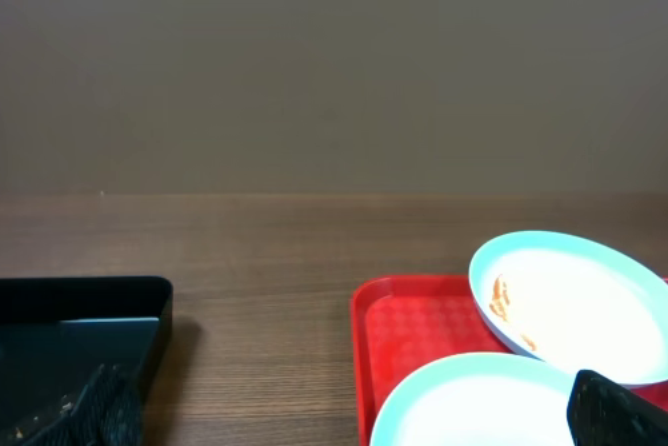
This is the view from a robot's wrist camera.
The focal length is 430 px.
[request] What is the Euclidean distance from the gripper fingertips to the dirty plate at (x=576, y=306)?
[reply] 37.4 centimeters
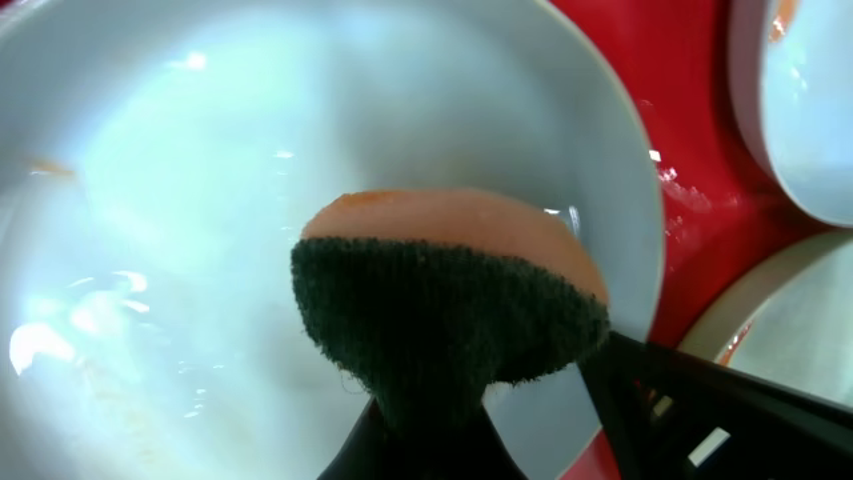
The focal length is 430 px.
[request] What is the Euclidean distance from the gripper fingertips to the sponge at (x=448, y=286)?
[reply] 4.2 centimeters
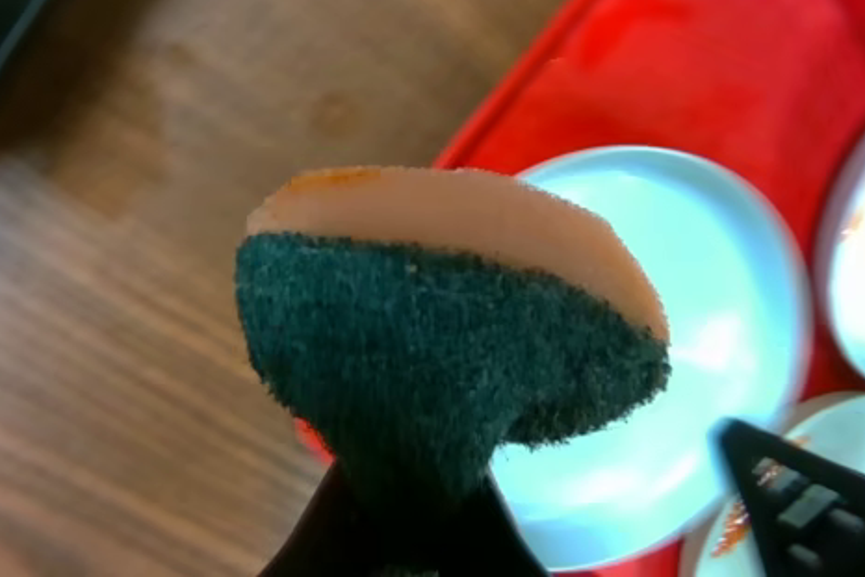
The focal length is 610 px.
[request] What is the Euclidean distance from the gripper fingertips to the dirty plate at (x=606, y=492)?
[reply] 23.8 centimeters
